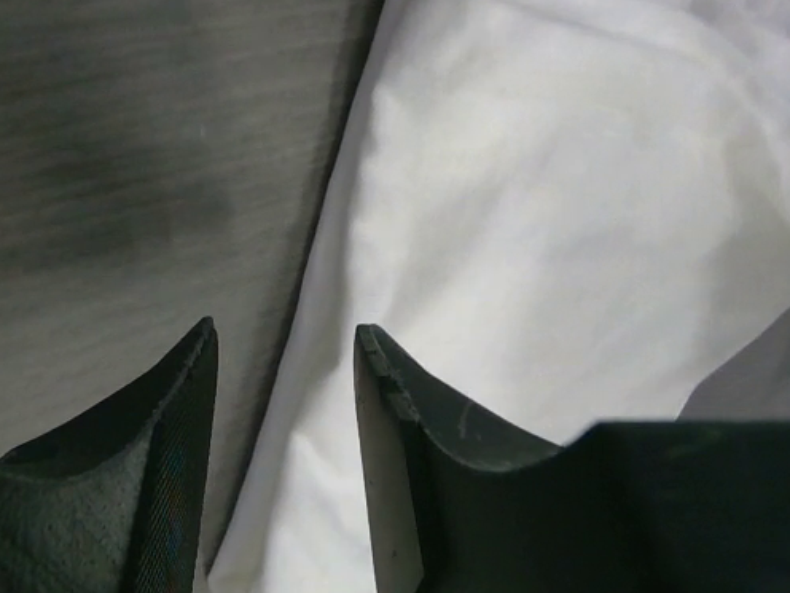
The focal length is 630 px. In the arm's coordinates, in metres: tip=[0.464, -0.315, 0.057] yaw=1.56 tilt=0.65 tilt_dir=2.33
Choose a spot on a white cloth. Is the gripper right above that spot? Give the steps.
White cloth: at (569, 203)
Spot straight below the gripper: (230, 271)
Offset right in the picture ~ 0.110 m
Offset up in the picture ~ 0.009 m
Picture right, in the arm's axes = (cos(yaw), sin(yaw)) = (cos(1.56), sin(1.56)) = (0.011, 1.000)
Picture up, in the arm's axes = (-sin(yaw), cos(yaw)) = (-1.000, 0.011)
Move = offset right * picture right + offset up * picture up = 0.110 * (0.011, 1.000) + 0.009 * (-1.000, 0.011) = (-0.008, 0.110) m
New position = tip + move = (0.464, -0.315) + (-0.008, 0.110) = (0.456, -0.205) m
Length of the move = sqrt((-0.008)**2 + 0.110**2) = 0.110 m
Lined up (within 0.02 m)? 0.110 >= 0.02, so no
